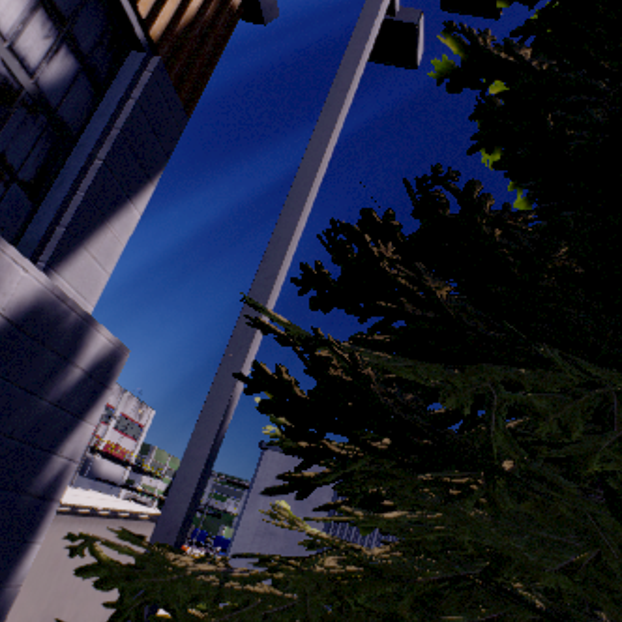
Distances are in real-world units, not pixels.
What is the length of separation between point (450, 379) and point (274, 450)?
149 inches

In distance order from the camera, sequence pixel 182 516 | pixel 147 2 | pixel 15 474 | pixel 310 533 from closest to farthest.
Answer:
pixel 15 474 < pixel 147 2 < pixel 182 516 < pixel 310 533

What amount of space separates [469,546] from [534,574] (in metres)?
0.27

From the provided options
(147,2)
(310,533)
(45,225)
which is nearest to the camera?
(45,225)

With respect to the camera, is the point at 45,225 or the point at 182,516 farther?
the point at 182,516

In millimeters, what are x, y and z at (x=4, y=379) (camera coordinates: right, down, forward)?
(-1262, 293, 2659)

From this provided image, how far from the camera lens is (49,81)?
299 centimetres

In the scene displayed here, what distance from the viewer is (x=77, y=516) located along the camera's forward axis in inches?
501

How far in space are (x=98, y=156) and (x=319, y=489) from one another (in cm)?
455

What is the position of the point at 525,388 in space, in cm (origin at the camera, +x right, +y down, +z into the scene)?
(128, 46, 341)

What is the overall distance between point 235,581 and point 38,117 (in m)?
2.54

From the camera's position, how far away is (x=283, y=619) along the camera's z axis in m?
3.06

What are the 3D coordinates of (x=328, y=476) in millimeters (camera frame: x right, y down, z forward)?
(120, 944, 3375)

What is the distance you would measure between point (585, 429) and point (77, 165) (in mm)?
3045

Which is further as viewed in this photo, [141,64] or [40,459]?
[141,64]

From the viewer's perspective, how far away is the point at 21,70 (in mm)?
2821

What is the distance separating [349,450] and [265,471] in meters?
3.76

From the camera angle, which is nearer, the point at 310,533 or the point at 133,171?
the point at 133,171

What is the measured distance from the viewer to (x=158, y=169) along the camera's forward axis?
12.4ft

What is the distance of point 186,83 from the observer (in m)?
3.85

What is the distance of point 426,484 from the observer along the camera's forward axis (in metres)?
3.05

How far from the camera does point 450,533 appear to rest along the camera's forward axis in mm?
2249

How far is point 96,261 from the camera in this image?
3.41 metres
